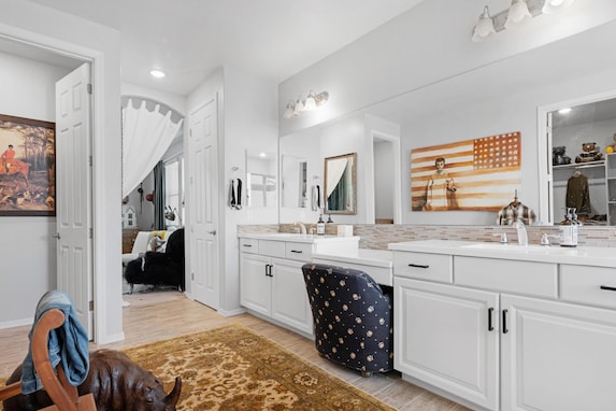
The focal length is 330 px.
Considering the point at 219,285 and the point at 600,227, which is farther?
the point at 219,285

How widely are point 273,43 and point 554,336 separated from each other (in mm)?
3058

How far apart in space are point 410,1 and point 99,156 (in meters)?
2.79

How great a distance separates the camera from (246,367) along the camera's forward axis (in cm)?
225

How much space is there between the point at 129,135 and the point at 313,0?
3.20 meters

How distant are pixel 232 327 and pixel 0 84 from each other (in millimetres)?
3290

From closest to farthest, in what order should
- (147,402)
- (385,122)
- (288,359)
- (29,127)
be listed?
(147,402), (288,359), (385,122), (29,127)

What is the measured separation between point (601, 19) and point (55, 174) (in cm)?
457

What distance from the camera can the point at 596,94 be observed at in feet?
5.87

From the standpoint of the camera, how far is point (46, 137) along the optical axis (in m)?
3.53

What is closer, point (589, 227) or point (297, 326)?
point (589, 227)

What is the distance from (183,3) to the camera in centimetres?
260

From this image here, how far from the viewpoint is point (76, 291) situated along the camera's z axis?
2963mm

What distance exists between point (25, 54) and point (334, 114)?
3.14m

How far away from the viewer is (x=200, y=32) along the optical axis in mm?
3006

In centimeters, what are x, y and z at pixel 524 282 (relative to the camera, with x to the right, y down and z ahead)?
(100, 36, 152)

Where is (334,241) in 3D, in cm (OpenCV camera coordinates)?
(23, 31, 287)

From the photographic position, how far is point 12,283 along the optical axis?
10.7 ft

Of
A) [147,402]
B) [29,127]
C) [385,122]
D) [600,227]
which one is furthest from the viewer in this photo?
[29,127]

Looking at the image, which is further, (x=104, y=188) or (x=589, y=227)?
(x=104, y=188)

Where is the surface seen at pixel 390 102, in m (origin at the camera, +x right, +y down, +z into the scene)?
(0.68, -0.84, 2.75)

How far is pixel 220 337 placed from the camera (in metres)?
2.83

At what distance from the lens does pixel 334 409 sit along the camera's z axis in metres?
1.75
